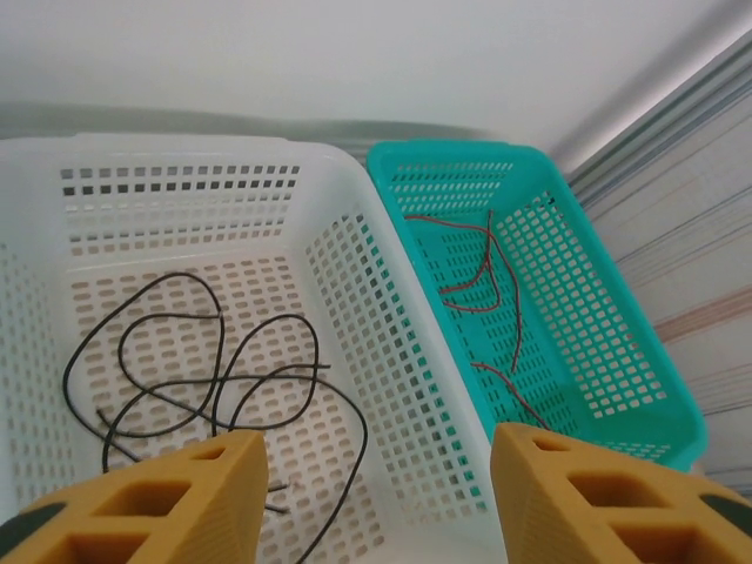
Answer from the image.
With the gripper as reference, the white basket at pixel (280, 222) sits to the left.
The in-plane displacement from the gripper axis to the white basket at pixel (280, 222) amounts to 0.084 m to the left and 0.062 m down.
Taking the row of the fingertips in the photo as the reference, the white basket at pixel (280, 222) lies above it.
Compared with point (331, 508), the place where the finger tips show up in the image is higher.
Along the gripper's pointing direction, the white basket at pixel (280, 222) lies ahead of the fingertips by 0.318 m.
